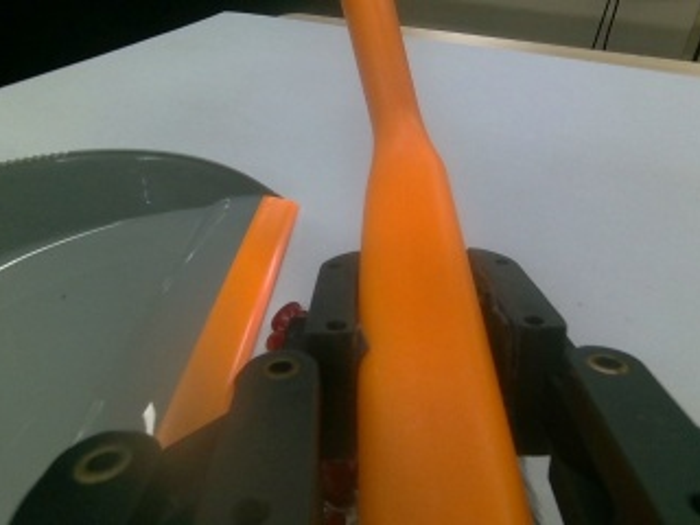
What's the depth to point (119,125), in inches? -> 12.3
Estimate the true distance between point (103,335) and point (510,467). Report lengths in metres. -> 0.154
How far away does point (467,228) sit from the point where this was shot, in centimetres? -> 20.4
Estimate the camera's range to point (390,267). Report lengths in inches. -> 3.7
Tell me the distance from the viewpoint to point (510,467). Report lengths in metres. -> 0.063
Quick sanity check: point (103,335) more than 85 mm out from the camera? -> yes
